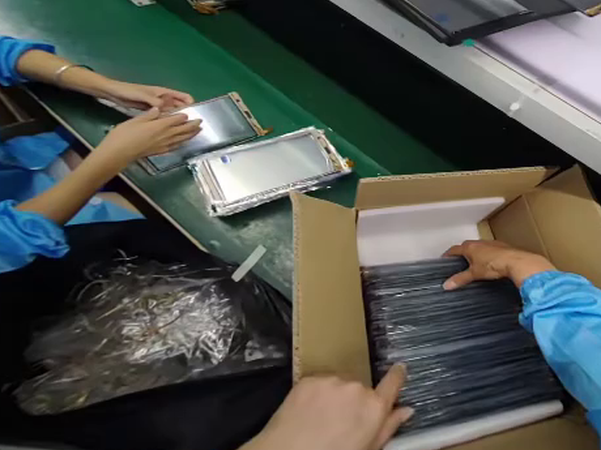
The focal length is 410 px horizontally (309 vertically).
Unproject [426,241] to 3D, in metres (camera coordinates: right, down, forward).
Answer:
(0.226, 0.052, 0.770)

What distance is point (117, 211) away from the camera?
43.49 inches

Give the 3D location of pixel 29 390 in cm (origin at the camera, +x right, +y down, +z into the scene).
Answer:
(-47.7, 39.6, 120.0)

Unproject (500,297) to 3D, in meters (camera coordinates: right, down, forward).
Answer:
(0.278, 0.147, 0.581)

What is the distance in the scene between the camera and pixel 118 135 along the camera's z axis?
761 millimetres

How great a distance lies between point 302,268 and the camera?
18.15 inches

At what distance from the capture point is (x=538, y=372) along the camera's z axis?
0.539 meters

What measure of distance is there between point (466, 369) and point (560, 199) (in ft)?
1.022

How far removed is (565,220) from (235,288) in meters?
0.779

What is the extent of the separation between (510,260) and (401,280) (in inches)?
6.64

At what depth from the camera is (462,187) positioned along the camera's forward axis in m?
0.512

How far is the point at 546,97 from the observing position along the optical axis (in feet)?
1.096

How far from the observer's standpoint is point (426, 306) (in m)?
0.598

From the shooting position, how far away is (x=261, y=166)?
1.072 meters

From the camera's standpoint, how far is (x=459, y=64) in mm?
375

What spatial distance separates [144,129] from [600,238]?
722 millimetres
